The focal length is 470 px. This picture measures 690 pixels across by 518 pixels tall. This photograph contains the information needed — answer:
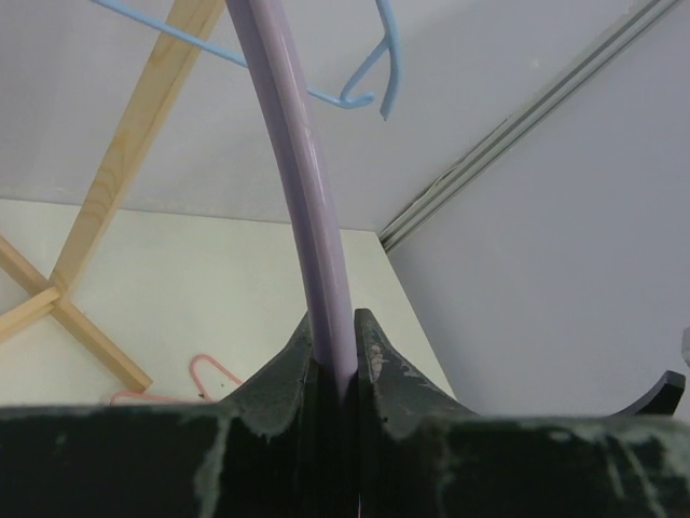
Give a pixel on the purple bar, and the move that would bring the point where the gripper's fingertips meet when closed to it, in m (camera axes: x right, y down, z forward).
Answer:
[298,162], offset (-0.007, -0.036, -0.068)

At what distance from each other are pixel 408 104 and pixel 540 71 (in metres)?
0.238

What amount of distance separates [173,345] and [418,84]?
479mm

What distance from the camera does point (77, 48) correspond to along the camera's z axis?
43.0cm

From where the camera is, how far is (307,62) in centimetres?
54.8

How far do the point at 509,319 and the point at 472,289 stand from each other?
0.088m

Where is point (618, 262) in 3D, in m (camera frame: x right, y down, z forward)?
(0.417, 0.006, 0.705)

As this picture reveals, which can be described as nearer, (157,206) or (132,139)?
(132,139)

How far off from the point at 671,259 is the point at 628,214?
8.8 cm

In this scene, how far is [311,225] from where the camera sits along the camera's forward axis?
8.6 cm

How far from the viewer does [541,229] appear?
78.8cm

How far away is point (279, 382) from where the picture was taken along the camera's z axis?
87mm

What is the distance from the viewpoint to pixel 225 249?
699mm

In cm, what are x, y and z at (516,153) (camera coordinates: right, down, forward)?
(30.4, -18.5, 81.9)

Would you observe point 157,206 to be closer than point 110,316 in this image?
No

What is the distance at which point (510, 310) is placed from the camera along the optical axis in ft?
2.693

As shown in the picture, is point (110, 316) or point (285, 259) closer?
point (110, 316)

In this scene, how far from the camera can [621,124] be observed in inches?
27.80
